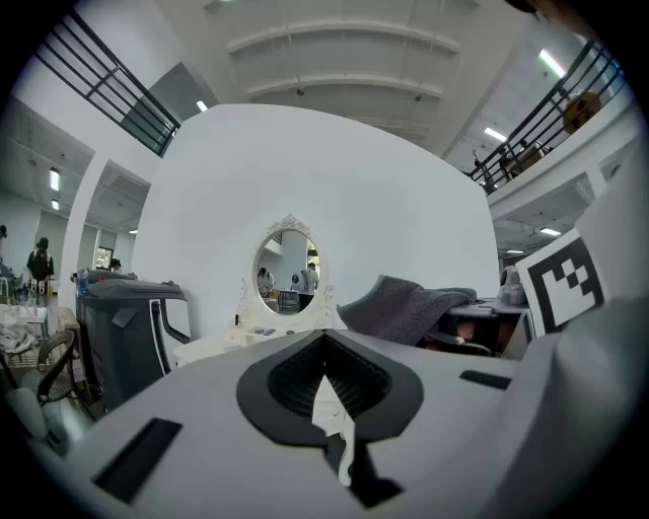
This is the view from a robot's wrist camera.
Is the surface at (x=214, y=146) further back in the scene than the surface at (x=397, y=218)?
yes
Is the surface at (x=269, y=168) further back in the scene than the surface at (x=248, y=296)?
yes
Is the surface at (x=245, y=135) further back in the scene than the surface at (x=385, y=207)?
yes
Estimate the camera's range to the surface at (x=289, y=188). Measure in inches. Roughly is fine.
42
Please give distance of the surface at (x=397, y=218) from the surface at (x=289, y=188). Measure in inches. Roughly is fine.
31
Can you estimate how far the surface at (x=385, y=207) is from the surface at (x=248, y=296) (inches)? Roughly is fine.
43
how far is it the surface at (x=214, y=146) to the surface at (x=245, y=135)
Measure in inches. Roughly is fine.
16
